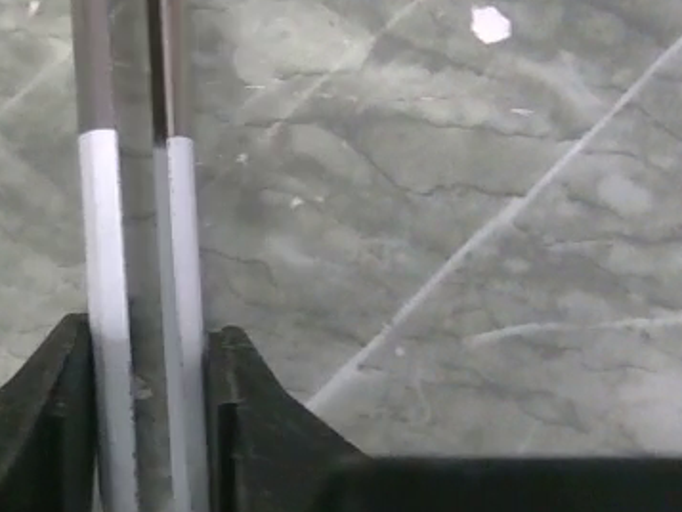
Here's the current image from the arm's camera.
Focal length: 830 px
From the lens, point x=138, y=386 is about 0.151 meters away.
From the lens, point x=119, y=176 is about 0.151 meters away.
From the lens, point x=650, y=10 is about 0.164 meters away.
From the lens, point x=113, y=148 is about 0.146 meters away.
From the lens, point x=457, y=31 is about 0.158 meters away.
From the lens, point x=577, y=237 is about 0.163 meters away.
The image puts point x=62, y=258 at a depth of 0.147 meters.
